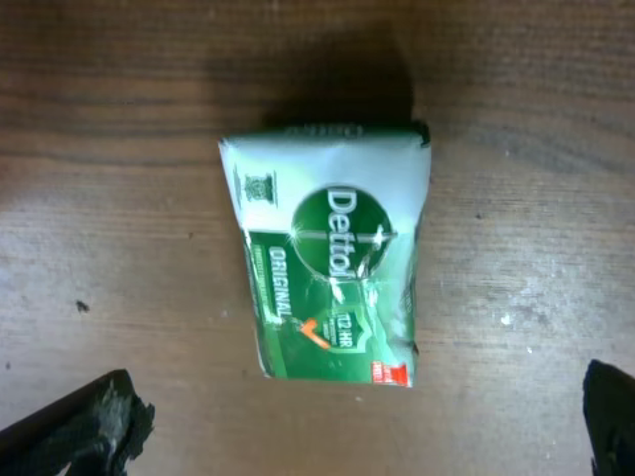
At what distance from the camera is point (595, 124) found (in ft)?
0.404

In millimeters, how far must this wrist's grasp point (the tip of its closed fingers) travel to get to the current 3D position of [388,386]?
98

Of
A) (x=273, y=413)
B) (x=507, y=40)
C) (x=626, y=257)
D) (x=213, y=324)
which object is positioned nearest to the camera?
(x=507, y=40)

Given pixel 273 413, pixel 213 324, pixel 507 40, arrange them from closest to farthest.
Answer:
pixel 507 40, pixel 213 324, pixel 273 413

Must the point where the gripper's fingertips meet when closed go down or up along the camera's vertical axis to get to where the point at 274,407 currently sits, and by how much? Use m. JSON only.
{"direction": "down", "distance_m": 0.044}

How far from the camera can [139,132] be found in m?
0.145

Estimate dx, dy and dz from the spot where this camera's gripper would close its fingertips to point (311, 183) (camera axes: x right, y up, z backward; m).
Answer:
(-0.007, 0.049, -0.017)

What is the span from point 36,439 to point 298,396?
0.449 ft

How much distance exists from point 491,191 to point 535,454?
0.445ft

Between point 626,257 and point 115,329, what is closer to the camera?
point 626,257

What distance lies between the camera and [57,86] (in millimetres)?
141

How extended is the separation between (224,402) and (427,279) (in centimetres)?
11.3

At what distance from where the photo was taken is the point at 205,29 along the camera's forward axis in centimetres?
12.7

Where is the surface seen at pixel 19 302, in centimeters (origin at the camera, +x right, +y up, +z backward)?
(-12.6, -2.7, -18.8)

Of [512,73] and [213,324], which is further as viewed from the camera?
[213,324]

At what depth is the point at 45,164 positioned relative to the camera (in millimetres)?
155

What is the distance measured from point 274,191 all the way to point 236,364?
0.103 meters

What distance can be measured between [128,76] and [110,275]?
7.9 centimetres

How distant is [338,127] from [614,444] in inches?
3.64

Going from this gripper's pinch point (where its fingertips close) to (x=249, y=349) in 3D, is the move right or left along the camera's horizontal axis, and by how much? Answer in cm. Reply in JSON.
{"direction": "left", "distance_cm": 3.4}

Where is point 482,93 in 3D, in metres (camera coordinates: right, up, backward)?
(0.049, 0.043, -0.124)

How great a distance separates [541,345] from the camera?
163mm

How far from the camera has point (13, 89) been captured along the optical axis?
5.65 inches

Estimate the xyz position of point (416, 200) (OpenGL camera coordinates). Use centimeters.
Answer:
(2.6, 1.0, -11.1)

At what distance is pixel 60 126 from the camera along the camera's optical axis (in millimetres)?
147

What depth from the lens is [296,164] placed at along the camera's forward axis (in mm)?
111

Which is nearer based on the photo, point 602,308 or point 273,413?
point 602,308
